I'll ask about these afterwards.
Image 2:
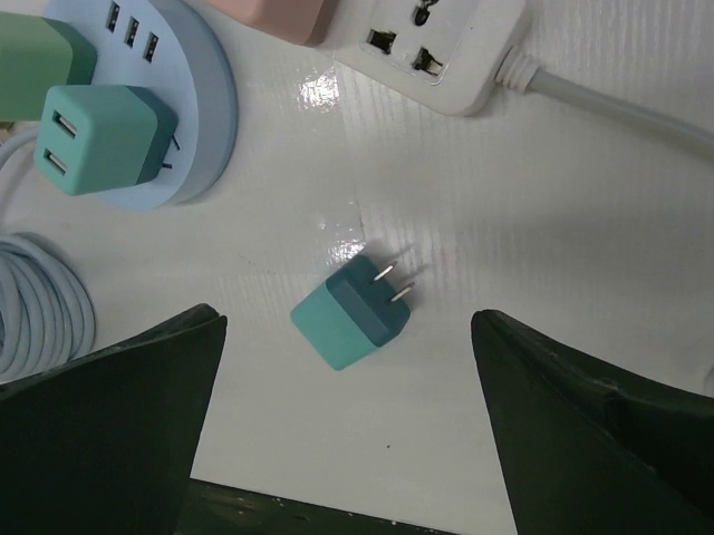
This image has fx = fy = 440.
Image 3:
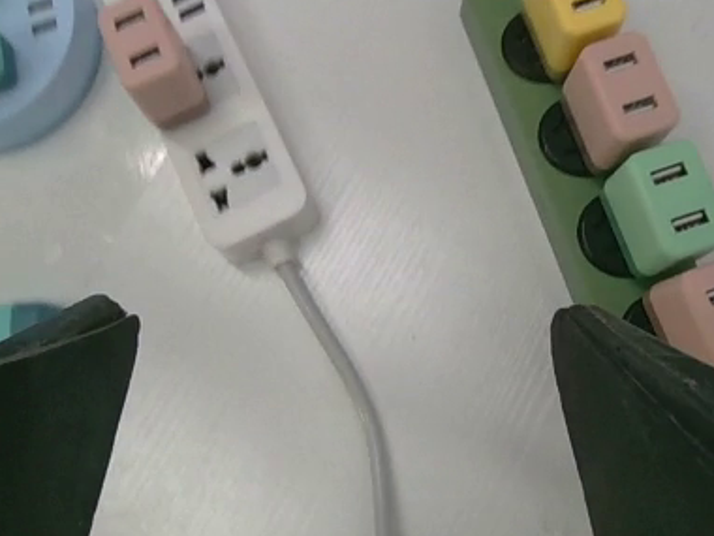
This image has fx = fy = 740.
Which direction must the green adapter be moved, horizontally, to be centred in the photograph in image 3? Left.
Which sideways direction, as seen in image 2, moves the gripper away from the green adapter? Right.
